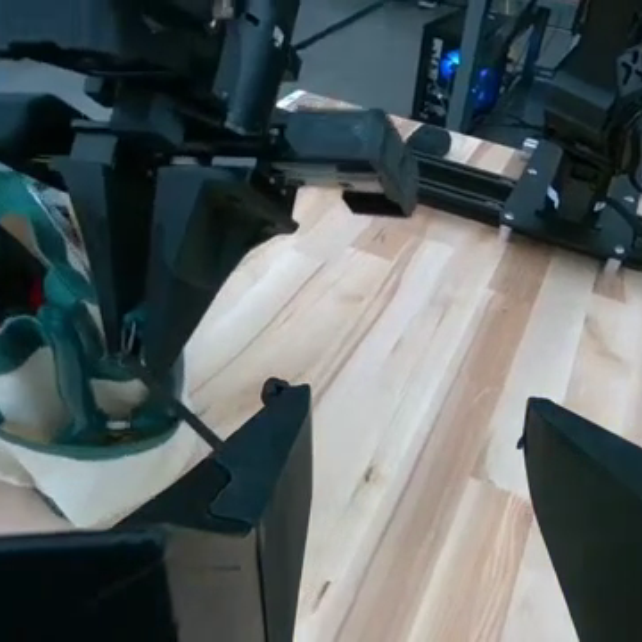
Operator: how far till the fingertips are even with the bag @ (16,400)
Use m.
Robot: Approximately 0.119 m
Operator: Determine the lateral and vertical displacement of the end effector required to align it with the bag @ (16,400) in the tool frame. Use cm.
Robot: 16.6 cm left / 5.6 cm down
